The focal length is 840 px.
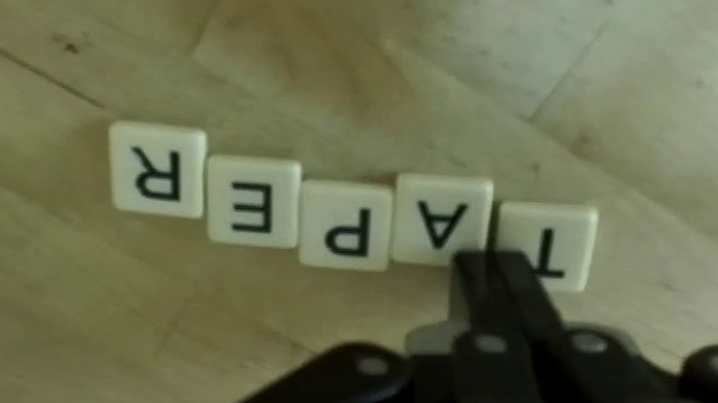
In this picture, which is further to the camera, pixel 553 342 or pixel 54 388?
pixel 54 388

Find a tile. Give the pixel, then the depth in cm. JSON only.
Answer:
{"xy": [439, 206], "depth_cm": 16.7}

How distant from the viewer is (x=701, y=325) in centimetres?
17.9

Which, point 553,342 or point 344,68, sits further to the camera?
point 344,68

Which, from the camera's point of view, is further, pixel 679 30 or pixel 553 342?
pixel 679 30

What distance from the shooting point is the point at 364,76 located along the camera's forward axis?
15.8 cm

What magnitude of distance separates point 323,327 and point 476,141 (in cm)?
5.5

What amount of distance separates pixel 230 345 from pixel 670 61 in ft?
0.357

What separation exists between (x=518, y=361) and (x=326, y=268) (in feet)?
0.212

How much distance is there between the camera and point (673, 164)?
16.2 cm

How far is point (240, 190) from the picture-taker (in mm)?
169

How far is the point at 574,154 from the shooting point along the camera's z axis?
0.163 metres

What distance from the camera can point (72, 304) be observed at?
18.7cm

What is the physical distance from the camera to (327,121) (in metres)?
0.163

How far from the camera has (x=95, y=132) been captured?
16.7 centimetres

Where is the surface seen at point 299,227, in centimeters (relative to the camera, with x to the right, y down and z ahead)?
(-1.2, 0.5, 17.3)

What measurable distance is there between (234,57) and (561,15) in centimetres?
6.0

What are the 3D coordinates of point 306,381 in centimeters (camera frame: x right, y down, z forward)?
(-0.7, 2.5, 11.5)
